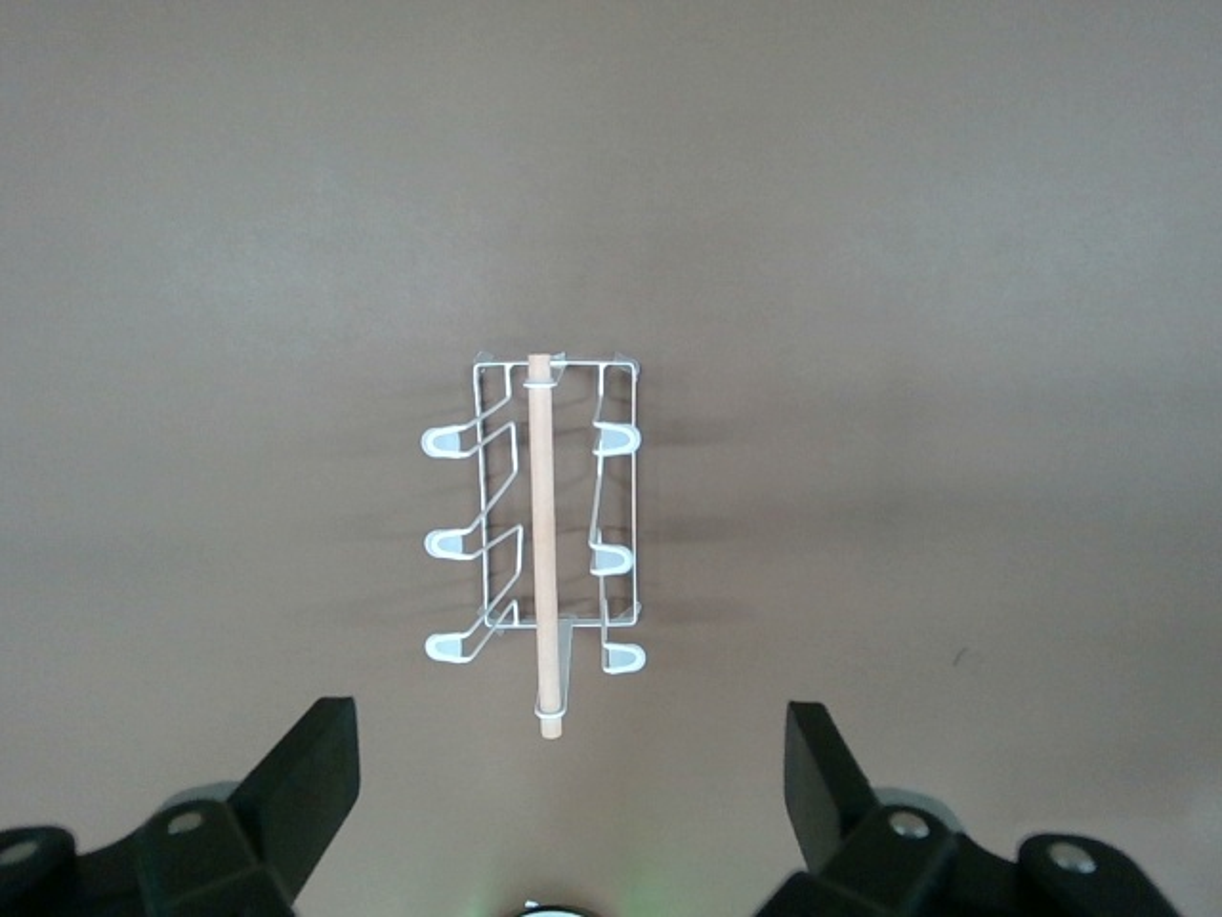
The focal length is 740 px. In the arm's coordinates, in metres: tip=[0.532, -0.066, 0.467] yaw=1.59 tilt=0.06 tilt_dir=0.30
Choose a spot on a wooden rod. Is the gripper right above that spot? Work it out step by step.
Wooden rod: at (541, 362)
Where the gripper would land: (595, 460)
Offset right in the picture ≈ -0.028 m
Offset up in the picture ≈ 0.083 m
Picture right, in the arm's axes = (cos(yaw), sin(yaw)) = (cos(1.59), sin(1.59)) = (-0.019, 1.000)
Picture up, in the arm's axes = (-sin(yaw), cos(yaw)) = (-1.000, -0.019)
Move = offset right × picture right + offset up × picture up = -0.028 × (-0.019, 1.000) + 0.083 × (-1.000, -0.019) = (-0.082, -0.030) m
Goal = tip + move = (0.532, -0.066) + (-0.082, -0.030) = (0.450, -0.096) m
Distance to move = √((-0.082)² + (-0.030)²) = 0.087 m
Lined up (within 0.02 m)? 0.087 ≥ 0.02, so no
